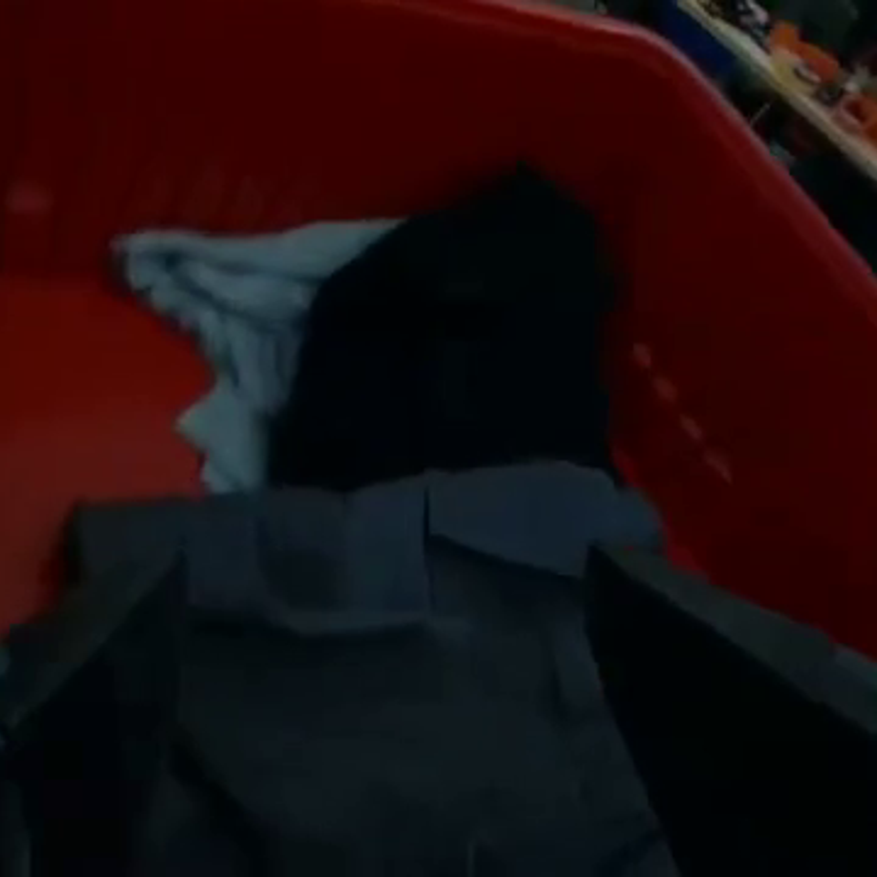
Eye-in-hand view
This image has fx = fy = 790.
left or right to line up w/ the garment at column 449, row 378? -> Right.
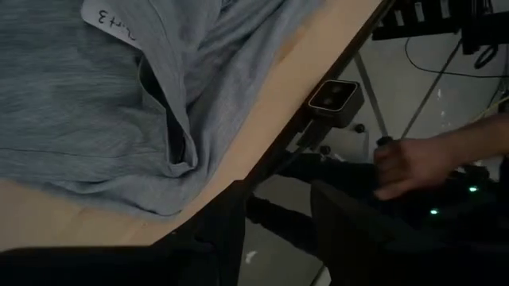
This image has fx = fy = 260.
left or right to line up w/ the grey cloth at column 87, row 135? -> Left.
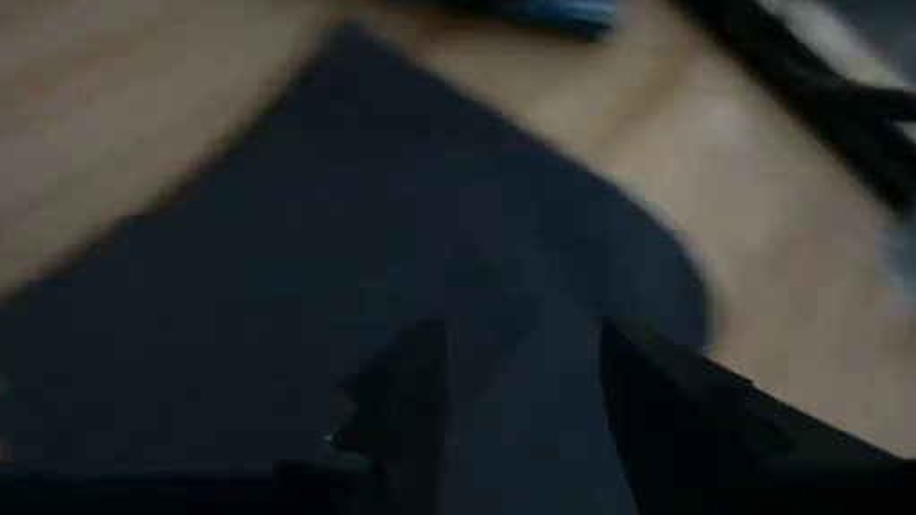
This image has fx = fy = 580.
left or right to line up w/ the grey cloth at column 384, row 216? -> Left.
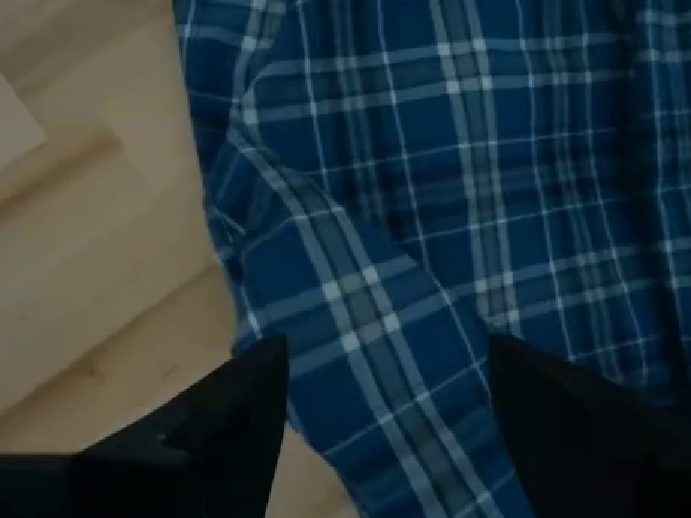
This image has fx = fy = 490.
left or right to line up w/ the plaid cloth at column 497, row 165? -> Right.
